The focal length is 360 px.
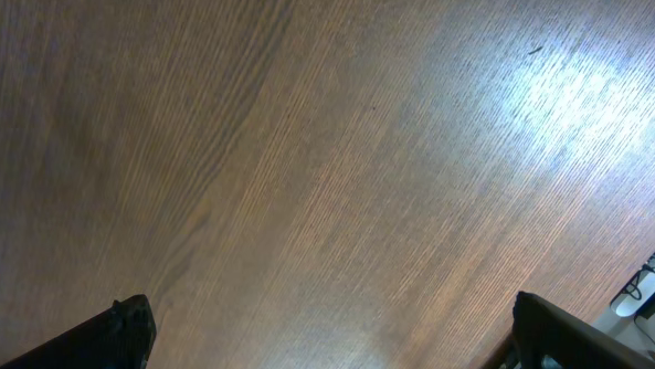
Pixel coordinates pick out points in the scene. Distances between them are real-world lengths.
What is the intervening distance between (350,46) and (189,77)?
12.0 centimetres

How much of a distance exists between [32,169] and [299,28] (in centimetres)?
24.0

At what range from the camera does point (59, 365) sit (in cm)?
6.4

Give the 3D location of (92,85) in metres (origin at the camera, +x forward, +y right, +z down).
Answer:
(0.262, -0.174, -0.073)

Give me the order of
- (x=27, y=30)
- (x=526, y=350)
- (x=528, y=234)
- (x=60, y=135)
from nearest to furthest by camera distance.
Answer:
1. (x=526, y=350)
2. (x=27, y=30)
3. (x=60, y=135)
4. (x=528, y=234)

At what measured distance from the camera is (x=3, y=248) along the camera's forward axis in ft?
1.003

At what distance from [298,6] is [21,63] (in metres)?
0.205

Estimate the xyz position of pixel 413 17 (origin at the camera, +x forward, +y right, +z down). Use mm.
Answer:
(251, 61, -118)

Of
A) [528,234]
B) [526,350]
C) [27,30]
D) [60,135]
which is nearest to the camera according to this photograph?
[526,350]

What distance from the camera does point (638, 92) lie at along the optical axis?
0.893 feet

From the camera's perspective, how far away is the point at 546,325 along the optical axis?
75 mm

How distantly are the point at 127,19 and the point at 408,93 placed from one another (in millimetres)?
207

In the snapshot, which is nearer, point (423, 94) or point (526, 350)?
point (526, 350)

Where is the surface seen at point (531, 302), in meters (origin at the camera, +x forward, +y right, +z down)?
(0.085, 0.049, 0.028)

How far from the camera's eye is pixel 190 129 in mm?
275

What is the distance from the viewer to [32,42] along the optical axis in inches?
9.88

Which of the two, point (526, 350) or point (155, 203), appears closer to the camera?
point (526, 350)

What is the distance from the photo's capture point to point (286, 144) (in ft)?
0.919

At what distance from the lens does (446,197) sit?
0.980 ft

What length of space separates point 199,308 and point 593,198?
0.361 metres

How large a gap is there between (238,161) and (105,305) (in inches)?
7.59

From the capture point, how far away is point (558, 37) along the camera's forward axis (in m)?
0.258

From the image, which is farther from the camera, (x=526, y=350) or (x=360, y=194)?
(x=360, y=194)
